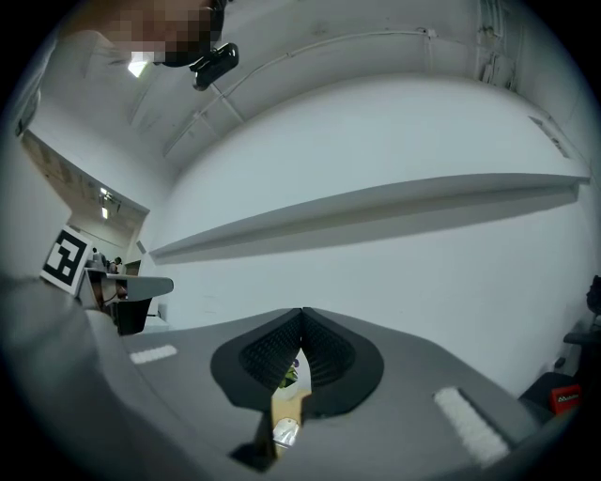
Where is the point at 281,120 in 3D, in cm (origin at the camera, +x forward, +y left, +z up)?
(99.1, 17.8, 98.5)

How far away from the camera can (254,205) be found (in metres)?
0.675

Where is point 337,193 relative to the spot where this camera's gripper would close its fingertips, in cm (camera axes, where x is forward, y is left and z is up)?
(40.3, -13.8, 21.6)

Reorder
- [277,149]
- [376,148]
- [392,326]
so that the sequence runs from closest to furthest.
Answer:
[392,326], [376,148], [277,149]

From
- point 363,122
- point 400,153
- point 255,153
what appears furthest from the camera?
point 255,153

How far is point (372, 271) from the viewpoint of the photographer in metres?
0.510

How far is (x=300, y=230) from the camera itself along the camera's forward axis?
703 mm

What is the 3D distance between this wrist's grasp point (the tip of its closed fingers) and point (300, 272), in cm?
52.9

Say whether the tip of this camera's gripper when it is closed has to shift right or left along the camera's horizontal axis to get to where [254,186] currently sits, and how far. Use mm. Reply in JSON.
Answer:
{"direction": "left", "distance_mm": 256}

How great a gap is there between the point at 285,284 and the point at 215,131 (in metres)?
2.148

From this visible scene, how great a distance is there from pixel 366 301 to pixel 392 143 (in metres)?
0.674

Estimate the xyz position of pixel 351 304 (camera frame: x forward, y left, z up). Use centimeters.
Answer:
(49.8, -18.8, -25.8)

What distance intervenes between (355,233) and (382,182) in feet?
0.766

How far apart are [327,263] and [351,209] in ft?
0.853

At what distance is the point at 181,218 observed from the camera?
1.089 metres

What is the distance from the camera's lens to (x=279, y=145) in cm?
81.9

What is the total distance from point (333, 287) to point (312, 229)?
28.6cm

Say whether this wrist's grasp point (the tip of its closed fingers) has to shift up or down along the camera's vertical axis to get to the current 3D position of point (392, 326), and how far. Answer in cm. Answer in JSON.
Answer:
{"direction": "down", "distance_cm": 26.7}

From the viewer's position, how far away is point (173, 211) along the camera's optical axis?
1.320m

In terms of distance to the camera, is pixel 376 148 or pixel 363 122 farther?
pixel 363 122

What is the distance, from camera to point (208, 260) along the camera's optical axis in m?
0.930

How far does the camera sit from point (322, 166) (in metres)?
0.595

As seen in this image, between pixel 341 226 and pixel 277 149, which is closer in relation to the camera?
pixel 341 226

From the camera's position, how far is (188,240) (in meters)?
0.960

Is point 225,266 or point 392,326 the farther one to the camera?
point 225,266

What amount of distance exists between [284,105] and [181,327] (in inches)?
89.45

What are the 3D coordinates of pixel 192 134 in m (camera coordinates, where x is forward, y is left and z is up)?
(1.471, 1.577, 1.483)
